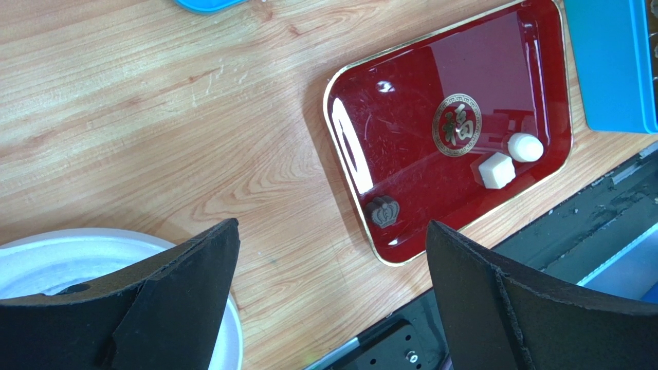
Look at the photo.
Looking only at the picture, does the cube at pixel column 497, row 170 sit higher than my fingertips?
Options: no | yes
yes
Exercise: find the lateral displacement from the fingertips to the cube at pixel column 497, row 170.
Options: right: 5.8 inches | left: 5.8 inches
right: 5.8 inches
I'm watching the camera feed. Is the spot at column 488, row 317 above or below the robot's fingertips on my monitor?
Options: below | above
below
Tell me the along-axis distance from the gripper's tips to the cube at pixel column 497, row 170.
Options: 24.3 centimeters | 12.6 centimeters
12.6 centimeters
